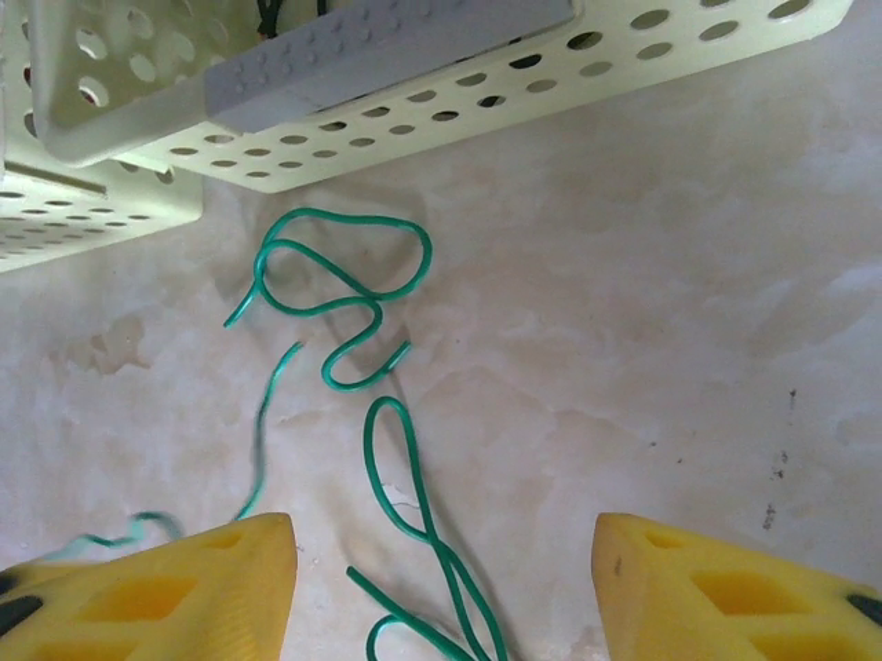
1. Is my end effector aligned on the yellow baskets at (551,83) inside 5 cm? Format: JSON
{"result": false}
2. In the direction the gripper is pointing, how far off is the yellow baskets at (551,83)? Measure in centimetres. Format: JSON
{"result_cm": 9.3}
